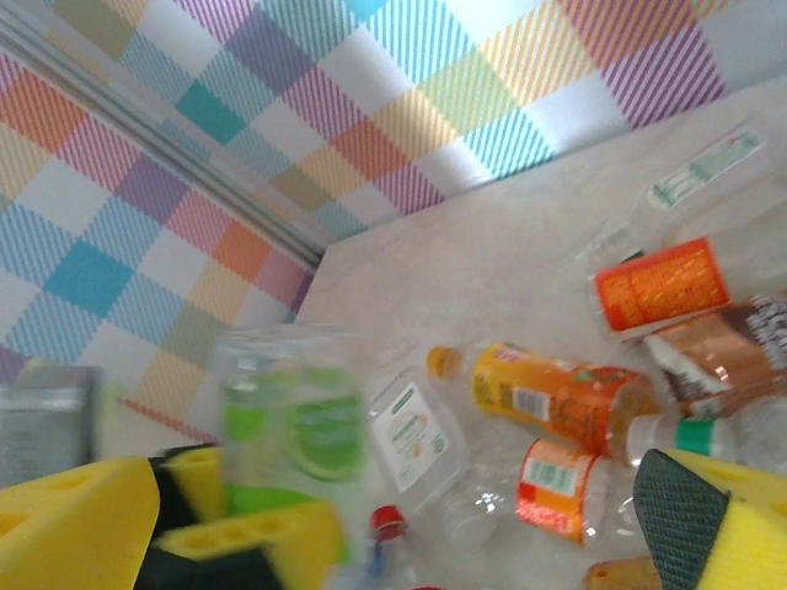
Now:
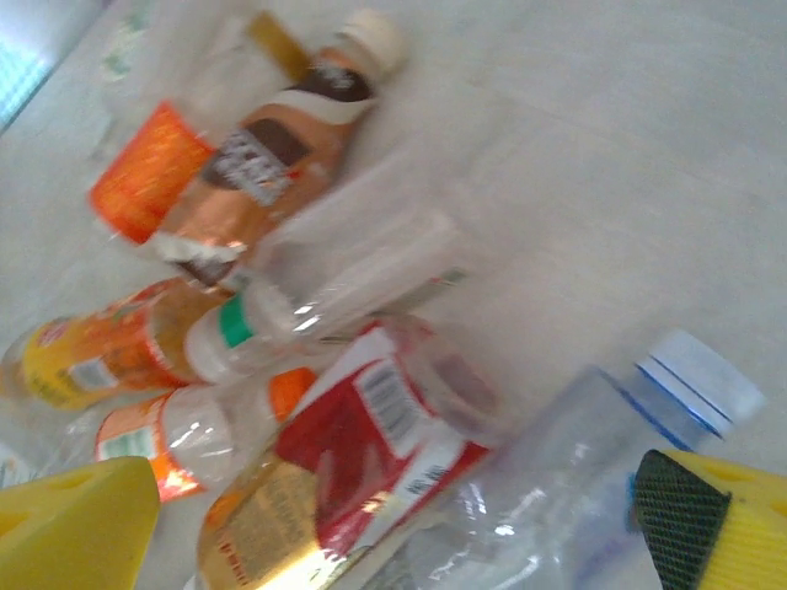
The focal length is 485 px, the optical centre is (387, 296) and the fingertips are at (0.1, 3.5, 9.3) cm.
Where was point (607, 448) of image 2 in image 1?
out of view
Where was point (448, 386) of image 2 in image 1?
out of view
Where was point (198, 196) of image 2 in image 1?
[710, 329]
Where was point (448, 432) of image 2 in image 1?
out of view
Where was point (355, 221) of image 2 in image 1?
out of view
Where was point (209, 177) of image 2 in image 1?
[733, 323]
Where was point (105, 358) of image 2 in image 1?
[554, 399]
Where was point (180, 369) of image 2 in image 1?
[614, 443]
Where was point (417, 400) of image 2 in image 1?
out of view
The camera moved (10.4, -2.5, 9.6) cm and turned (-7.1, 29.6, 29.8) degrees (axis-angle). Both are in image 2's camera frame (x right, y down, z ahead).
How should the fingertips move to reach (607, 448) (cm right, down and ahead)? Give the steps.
In image 1: out of view, so can't triangulate
Depth ≈ 18.5 cm
Right of the camera = (x - centre x) × depth / focal length = (607 - 387) × 18.5 / 485 = 8.4 cm
Down from the camera = (y - centre y) × depth / focal length = (448 - 296) × 18.5 / 485 = 5.8 cm
Offset = (right, down, depth) - fingertips = (8.4, 5.8, 18.5) - (0.1, 3.5, 9.3) = (8.3, 2.3, 9.2) cm
Would the fingertips close on that exact spot? no
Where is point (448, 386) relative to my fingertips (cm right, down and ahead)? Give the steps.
In image 1: out of view, so can't triangulate
Depth ≈ 17.6 cm
Right of the camera = (x - centre x) × depth / focal length = (448 - 387) × 17.6 / 485 = 2.2 cm
Down from the camera = (y - centre y) × depth / focal length = (386 - 296) × 17.6 / 485 = 3.3 cm
Offset = (right, down, depth) - fingertips = (2.2, 3.3, 17.6) - (0.1, 3.5, 9.3) = (2.1, -0.2, 8.3) cm
Would the fingertips close on that exact spot? no
